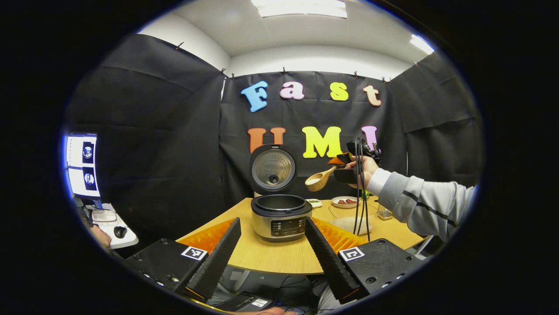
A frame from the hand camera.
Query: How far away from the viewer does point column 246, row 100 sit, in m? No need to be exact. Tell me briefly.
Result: The depth of point column 246, row 100 is 1.17 m.
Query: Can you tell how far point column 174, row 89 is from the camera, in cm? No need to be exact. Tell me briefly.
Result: From the viewpoint of this photo, point column 174, row 89 is 70 cm away.
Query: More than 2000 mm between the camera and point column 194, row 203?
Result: no
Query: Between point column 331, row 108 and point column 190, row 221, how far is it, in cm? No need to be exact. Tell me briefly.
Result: The straight-line distance between point column 190, row 221 and point column 331, row 108 is 153 cm.
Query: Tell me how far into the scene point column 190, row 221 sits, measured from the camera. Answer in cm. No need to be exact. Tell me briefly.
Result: The camera sees point column 190, row 221 at a depth of 79 cm.
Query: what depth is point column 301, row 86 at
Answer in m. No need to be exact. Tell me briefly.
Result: The distance between the lens and point column 301, row 86 is 1.11 m.
